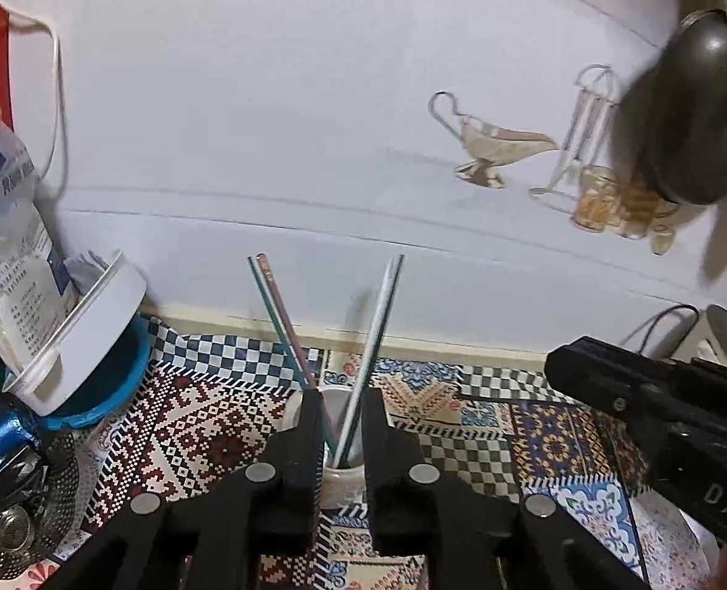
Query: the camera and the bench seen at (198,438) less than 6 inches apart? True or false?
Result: False
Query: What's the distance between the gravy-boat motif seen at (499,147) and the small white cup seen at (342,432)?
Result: 11.5 inches
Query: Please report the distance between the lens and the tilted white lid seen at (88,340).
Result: 9.4 inches
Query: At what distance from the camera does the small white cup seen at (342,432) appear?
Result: 12.1 inches
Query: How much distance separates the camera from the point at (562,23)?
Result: 9.2 inches
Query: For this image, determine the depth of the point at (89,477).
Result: 10.6 inches
